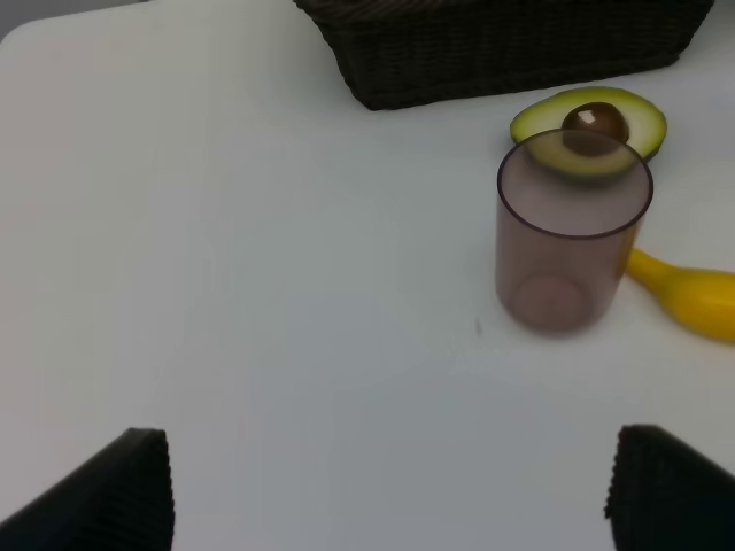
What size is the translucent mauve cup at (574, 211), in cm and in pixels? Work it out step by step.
Real size ~ 10.1 cm
Edges: (570, 330), (577, 131)
Apparent size = sqrt((577 - 570)**2 + (330 - 131)**2) = 199 px
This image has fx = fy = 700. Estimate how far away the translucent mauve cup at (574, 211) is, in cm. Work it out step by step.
Depth = focal length * real size / apparent size = 700 * 10.1 / 199 = 35.5 cm
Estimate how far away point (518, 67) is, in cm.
46.8
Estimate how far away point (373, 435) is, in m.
0.345
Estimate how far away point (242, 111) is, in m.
0.488
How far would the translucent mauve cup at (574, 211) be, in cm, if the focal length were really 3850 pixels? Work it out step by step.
Depth = focal length * real size / apparent size = 3850 * 10.1 / 199 = 195.4 cm
